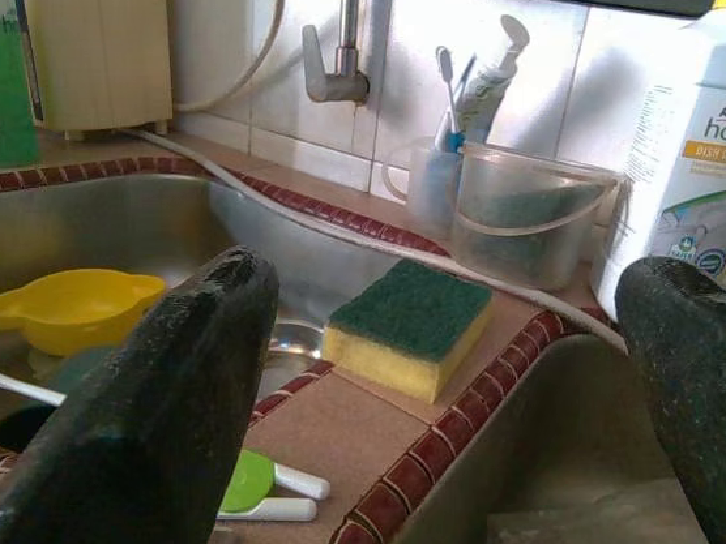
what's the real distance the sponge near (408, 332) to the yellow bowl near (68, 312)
approximately 374 mm

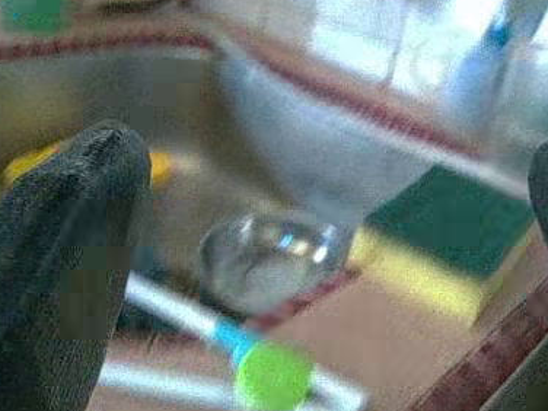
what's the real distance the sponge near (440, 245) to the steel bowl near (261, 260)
approximately 283 mm

